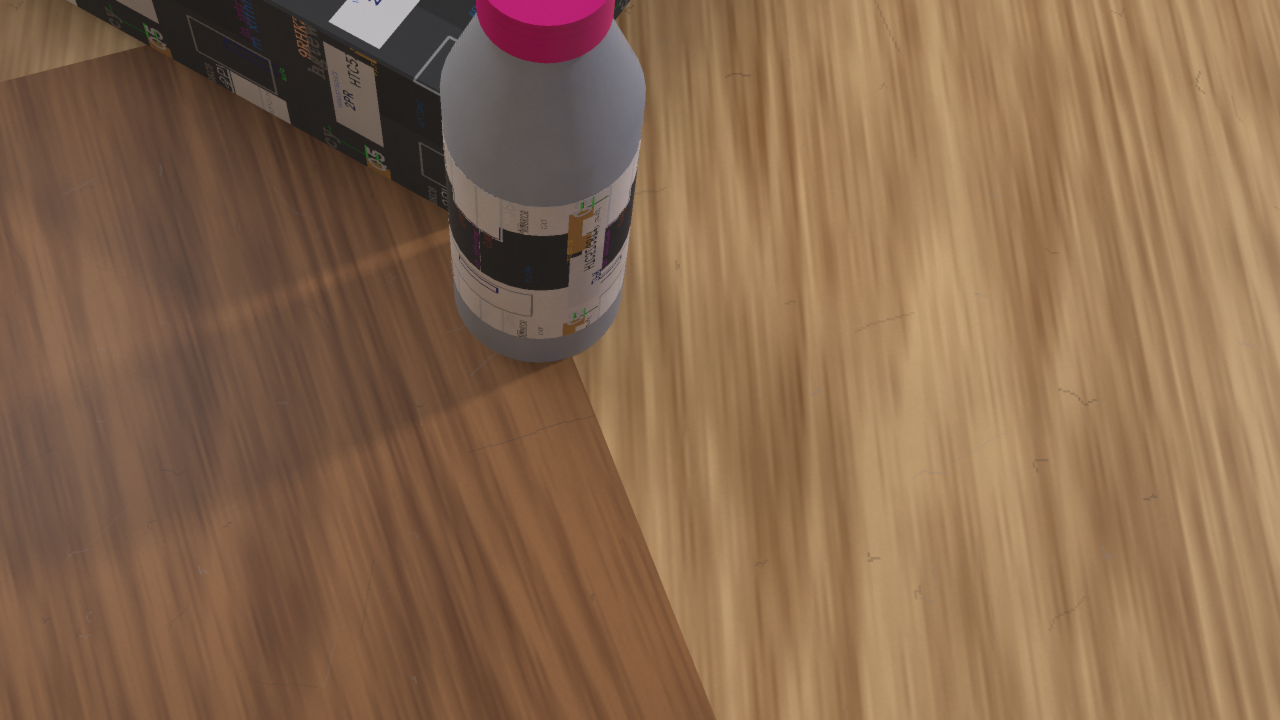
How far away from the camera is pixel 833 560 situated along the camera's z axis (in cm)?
44.7

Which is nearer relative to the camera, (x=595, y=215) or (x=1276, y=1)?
(x=595, y=215)

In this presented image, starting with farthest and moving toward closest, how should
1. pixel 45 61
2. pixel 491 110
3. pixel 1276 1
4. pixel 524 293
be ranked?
pixel 1276 1 → pixel 45 61 → pixel 524 293 → pixel 491 110

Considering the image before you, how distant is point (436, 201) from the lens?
19.04 inches

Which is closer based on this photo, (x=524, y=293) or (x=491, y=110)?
(x=491, y=110)

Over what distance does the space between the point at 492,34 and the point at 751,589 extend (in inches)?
6.65

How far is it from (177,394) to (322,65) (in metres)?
0.098

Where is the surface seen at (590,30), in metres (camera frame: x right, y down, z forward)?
(-0.010, -0.070, 0.350)

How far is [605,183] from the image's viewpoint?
0.392 metres

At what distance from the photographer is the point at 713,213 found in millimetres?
492

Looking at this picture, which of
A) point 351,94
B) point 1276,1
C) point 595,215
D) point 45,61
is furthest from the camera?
point 1276,1

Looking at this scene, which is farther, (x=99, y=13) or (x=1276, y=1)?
(x=1276, y=1)

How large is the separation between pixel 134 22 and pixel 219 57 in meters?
0.033

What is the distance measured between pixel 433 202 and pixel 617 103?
12.3 cm

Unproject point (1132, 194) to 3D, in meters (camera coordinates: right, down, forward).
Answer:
(0.150, -0.050, 0.505)

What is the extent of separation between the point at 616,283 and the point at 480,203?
6.4 cm

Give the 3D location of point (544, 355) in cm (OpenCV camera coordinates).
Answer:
(-2.7, -0.1, 46.3)

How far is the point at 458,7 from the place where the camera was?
0.444 m

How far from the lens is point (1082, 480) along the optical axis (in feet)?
1.516

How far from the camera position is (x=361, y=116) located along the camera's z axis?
465 mm

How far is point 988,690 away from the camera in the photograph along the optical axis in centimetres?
43.4

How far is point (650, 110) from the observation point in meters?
0.506

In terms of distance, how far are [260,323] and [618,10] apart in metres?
0.149
